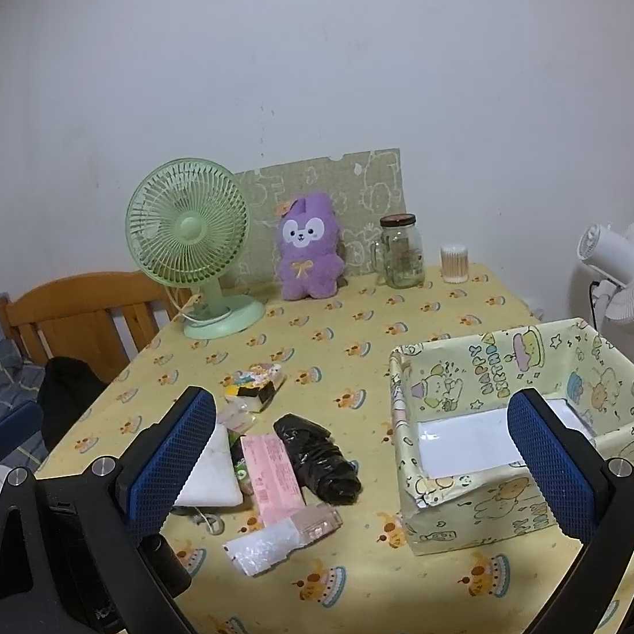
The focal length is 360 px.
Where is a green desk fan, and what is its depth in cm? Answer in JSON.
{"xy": [190, 245], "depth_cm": 50.9}
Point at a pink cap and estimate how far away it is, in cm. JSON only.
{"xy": [282, 534], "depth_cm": 21.7}
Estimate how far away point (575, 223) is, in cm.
77.5
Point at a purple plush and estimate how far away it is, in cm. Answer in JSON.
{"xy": [308, 248], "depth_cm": 69.6}
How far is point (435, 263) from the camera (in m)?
0.812
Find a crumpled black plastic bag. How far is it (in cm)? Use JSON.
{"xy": [318, 455], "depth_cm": 28.3}
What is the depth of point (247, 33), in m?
0.617
